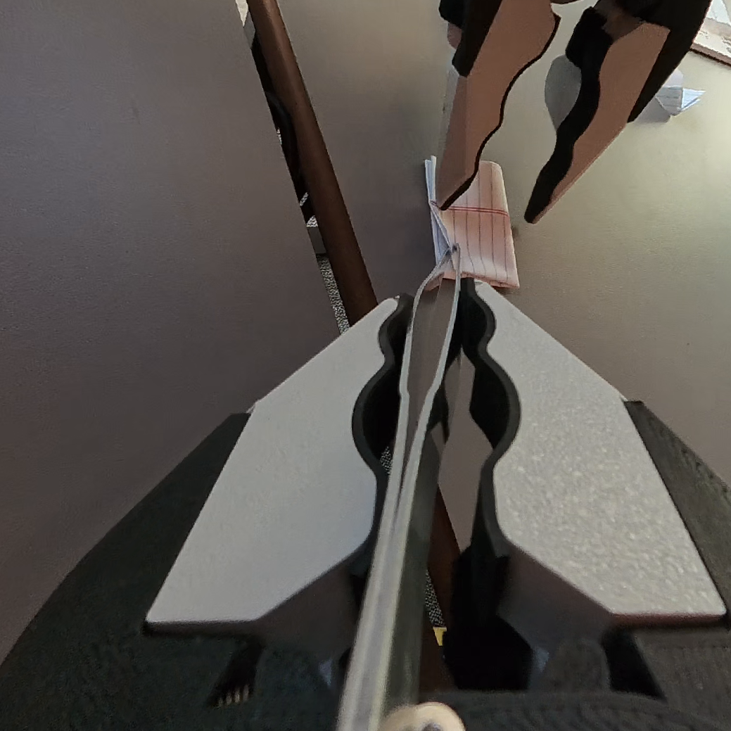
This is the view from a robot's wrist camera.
(1) what's the gap in depth from the point at (431,409) to the desk at pixel (679,307)
Tell me briefly.
Solution: 0.205 meters more distance.
(2) The point at (97,233) — depth? Answer in a sentence.
Solution: It's roughly 0.209 meters from the lens.
(3) From the camera's point of view, which is nearer: the point at (714,252) or the point at (419,70)? Answer in a sentence.
Solution: The point at (419,70) is closer.
(4) Need depth of the point at (627,268) from the camera. Answer in a sentence.
Solution: I'd say 0.311 meters.
(5) If you stretched a string from the desk at pixel (679,307) straight to the point at (419,70), how long would it be? Answer in a sentence.
Solution: It's about 0.204 meters.
(6) What's the 3D distance the point at (714,252) to the point at (693,216)? Tell me briefly.
Solution: Around 0.028 meters.
